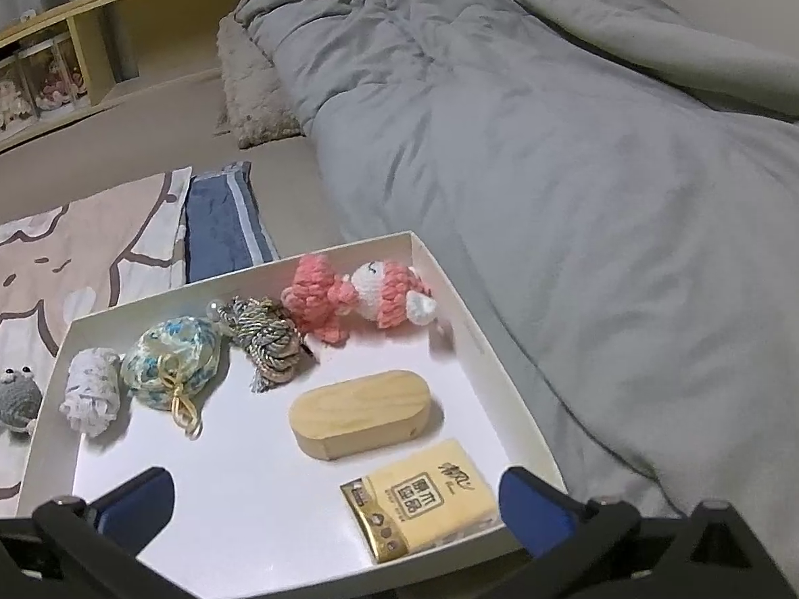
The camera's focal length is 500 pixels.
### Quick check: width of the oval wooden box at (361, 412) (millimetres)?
48 millimetres

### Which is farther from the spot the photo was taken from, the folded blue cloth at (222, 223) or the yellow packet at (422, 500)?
The folded blue cloth

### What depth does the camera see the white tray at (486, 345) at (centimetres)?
30.6 centimetres

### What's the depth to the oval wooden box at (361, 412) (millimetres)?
314 millimetres

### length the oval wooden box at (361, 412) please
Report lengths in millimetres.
91 millimetres

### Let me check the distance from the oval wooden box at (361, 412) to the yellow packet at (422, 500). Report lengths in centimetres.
7.6 centimetres

